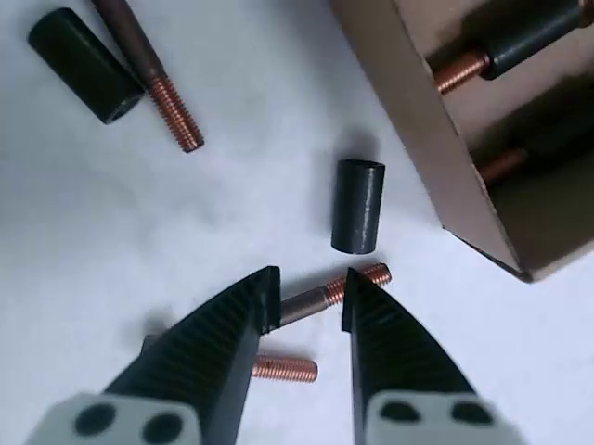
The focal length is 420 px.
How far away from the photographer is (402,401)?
7.8 centimetres

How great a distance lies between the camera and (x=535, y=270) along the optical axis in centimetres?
12.7

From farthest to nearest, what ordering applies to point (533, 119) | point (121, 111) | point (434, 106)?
point (533, 119) > point (121, 111) > point (434, 106)

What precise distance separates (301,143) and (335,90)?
0.078ft

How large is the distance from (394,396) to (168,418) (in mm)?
41

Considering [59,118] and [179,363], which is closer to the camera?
[179,363]

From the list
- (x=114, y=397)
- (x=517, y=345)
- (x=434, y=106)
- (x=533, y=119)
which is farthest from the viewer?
(x=517, y=345)

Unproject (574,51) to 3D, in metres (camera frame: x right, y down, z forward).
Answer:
(0.107, -0.068, 0.166)

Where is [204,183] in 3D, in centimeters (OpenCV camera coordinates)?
(-3.9, -1.5, 16.3)

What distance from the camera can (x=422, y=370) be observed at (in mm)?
89

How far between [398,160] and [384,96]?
0.092 ft

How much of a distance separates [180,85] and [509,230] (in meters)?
0.128

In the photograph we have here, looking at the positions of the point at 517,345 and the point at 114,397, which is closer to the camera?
the point at 114,397

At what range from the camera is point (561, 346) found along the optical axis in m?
0.206

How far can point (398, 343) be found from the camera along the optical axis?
99mm

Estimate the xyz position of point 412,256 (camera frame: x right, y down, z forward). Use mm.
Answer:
(47, 15, 183)

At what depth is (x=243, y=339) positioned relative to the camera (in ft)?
0.348

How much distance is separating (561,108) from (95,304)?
0.202 m

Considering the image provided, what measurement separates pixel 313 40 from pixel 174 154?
67 millimetres

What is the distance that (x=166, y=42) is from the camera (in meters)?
0.149

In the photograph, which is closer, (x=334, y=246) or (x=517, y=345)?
(x=334, y=246)

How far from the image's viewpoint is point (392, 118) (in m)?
0.163

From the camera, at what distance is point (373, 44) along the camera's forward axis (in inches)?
5.34
